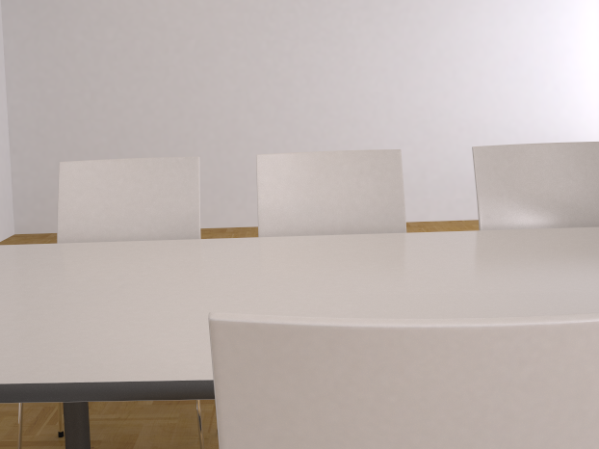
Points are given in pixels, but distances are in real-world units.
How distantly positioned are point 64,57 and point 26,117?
23.9 inches

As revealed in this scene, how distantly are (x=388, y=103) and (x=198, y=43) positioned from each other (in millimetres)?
1662

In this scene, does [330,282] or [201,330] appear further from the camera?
[330,282]

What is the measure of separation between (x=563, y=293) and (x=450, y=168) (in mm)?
5613

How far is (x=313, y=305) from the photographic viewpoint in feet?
5.39

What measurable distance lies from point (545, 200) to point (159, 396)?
1.88m

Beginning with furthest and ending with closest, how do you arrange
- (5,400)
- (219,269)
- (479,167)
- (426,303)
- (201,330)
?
1. (479,167)
2. (219,269)
3. (426,303)
4. (201,330)
5. (5,400)

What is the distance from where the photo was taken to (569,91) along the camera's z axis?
714 cm

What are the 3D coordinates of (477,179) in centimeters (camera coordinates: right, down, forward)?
(57, -15, 279)

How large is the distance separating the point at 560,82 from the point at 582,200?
463 cm

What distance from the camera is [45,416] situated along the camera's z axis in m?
3.08

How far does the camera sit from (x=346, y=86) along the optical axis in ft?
23.3

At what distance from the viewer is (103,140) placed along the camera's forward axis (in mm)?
7140

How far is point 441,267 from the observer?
1.96 m

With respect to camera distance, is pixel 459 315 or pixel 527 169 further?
pixel 527 169

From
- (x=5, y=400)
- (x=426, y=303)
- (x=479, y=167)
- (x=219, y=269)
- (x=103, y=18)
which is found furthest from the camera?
(x=103, y=18)

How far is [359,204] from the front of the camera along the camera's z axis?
110 inches

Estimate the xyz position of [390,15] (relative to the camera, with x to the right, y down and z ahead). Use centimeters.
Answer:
(75, -172, 702)

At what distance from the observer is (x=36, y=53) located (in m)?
7.02

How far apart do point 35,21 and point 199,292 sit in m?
5.88

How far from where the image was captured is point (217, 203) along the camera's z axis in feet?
23.8

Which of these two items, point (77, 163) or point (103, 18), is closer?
point (77, 163)

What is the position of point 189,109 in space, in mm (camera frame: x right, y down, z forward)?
(-929, -969, 7112)
